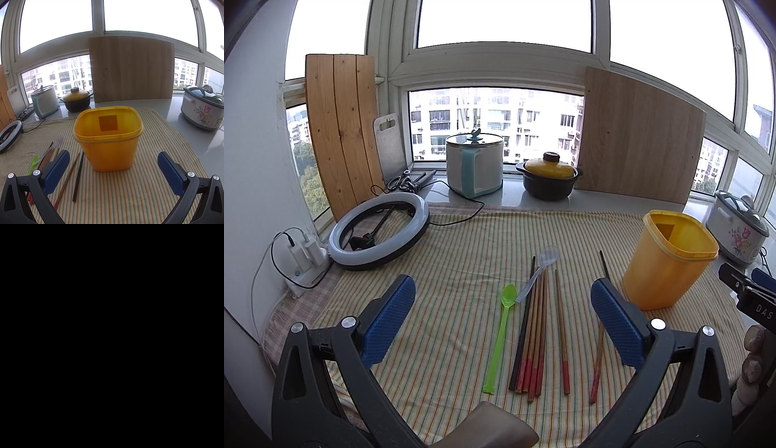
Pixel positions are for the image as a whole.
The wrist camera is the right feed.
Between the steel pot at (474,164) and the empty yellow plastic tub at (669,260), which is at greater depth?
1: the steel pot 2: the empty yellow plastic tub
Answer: 1
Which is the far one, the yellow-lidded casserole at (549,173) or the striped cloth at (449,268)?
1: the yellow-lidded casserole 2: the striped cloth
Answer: 1
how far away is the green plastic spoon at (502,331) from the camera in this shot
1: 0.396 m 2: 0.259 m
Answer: 2
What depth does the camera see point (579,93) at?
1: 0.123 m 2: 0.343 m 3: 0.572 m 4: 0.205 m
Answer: 3
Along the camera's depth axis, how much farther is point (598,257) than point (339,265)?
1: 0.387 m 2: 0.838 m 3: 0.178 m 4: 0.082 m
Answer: 4
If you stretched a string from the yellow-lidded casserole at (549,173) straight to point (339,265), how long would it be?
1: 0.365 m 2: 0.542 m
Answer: 2
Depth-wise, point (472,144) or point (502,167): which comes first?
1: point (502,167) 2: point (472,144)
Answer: 2
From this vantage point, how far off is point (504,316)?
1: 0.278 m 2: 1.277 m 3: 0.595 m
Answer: 1
